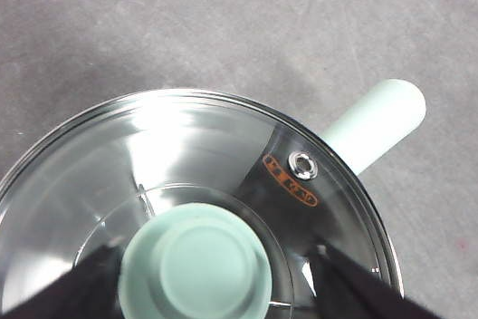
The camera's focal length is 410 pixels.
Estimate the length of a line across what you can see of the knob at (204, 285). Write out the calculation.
Actual span: about 4.6 cm
Endpoints: (120, 277), (272, 292)
Apparent span = sqrt((272 - 120)^2 + (292 - 277)^2) = 153 px
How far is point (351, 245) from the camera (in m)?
0.182
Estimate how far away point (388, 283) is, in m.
0.167
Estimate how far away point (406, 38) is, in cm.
39.0
